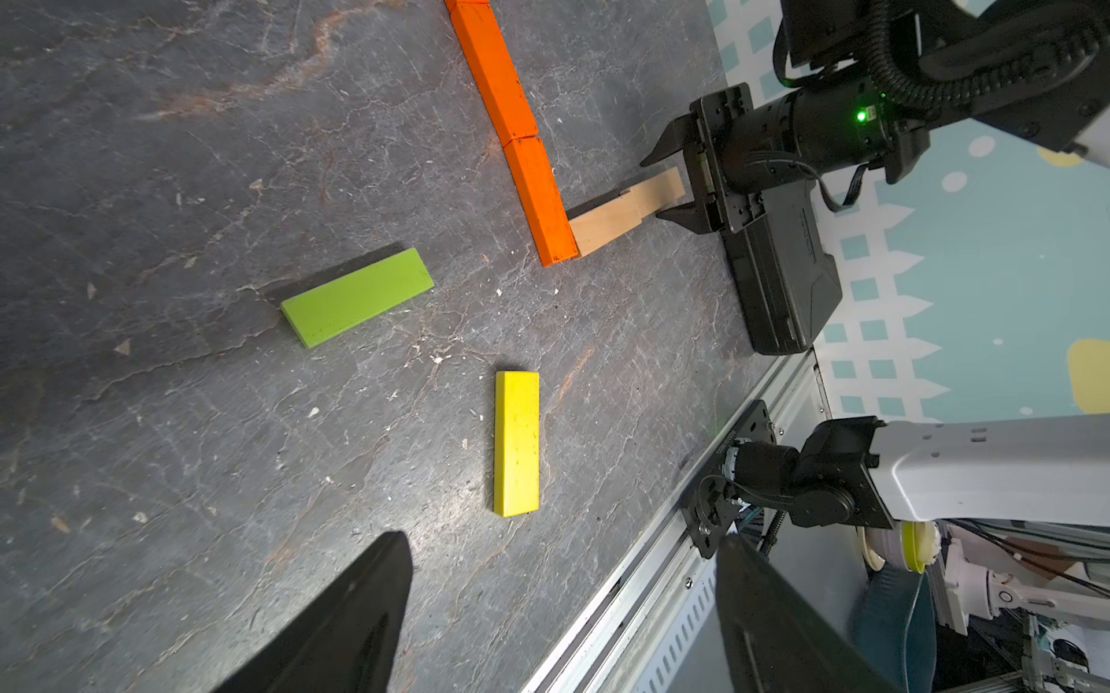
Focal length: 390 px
The yellow block @ (x=518, y=386) — how wide is it in reality?
1: 1 cm
2: 3 cm
-> 2: 3 cm
What distance separates the yellow block @ (x=518, y=386) from the green block @ (x=341, y=304)?
1: 12 cm
2: 7 cm
3: 4 cm
-> 1: 12 cm
Is it the yellow block @ (x=518, y=386) or the green block @ (x=341, y=304) that's farther from the camera?
1: the green block
2: the yellow block
-> 2: the yellow block
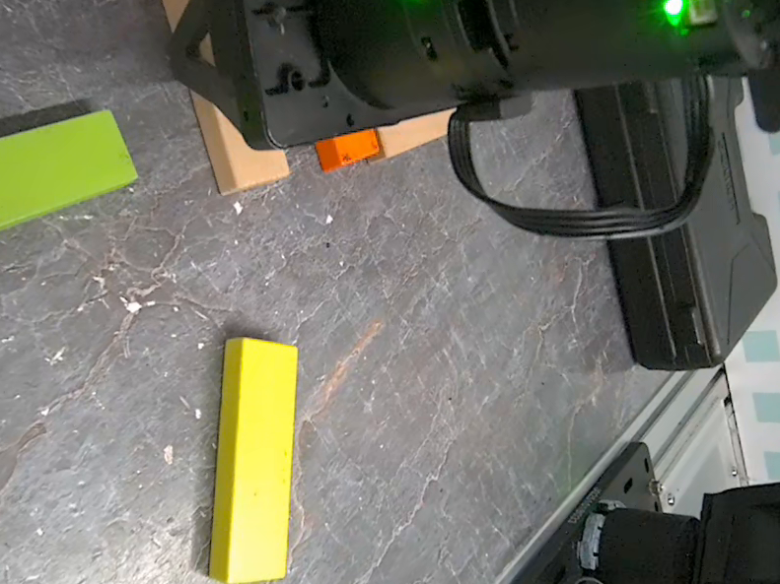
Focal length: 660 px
What distance separates the black case @ (x=697, y=282) from the yellow block @ (x=263, y=363)?
1: 36 cm
2: 52 cm
3: 106 cm
4: 74 cm
-> 1: 36 cm
Is it the black case or the yellow block @ (x=263, y=363) that's farther from the camera?
1: the black case
2: the yellow block
-> 1: the black case
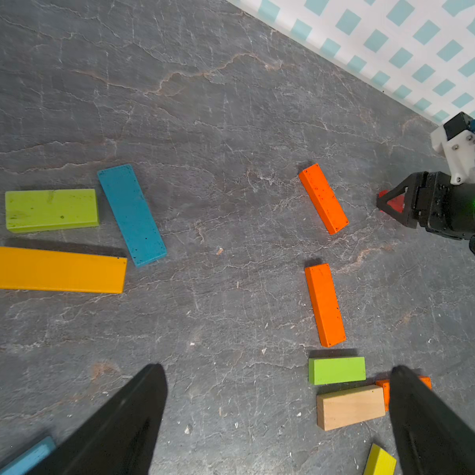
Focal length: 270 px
What distance separates the green block @ (x=43, y=210) from the orange block @ (x=312, y=177)?
1: 28 cm
2: 13 cm
-> 1: 28 cm
Is it the yellow block @ (x=19, y=269) or the orange block @ (x=312, y=177) that's farther from the camera?
1: the yellow block
2: the orange block
-> 2: the orange block
